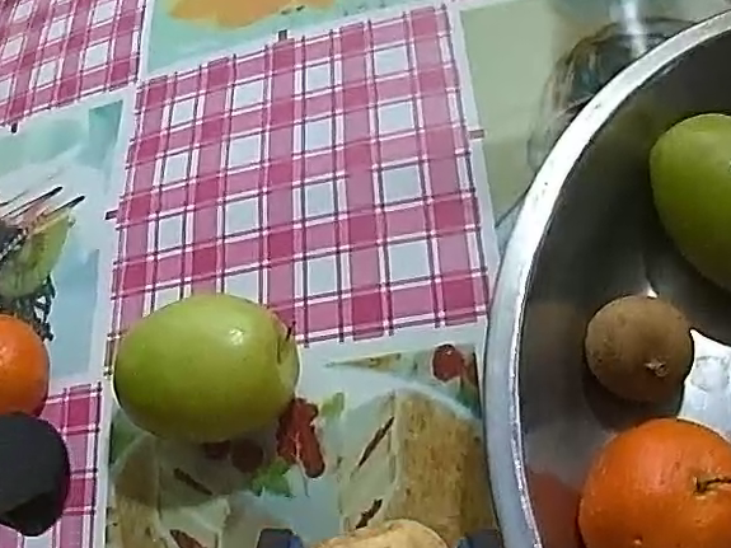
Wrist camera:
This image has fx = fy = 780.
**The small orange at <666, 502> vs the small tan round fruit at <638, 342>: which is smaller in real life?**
The small tan round fruit.

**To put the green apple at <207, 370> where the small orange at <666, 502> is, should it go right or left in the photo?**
Right.

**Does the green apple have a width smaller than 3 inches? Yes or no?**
Yes.

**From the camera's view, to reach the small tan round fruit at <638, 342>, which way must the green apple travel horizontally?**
Right.

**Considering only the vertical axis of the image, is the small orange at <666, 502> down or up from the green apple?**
Down.

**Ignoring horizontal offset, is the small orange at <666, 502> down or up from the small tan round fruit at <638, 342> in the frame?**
Down.

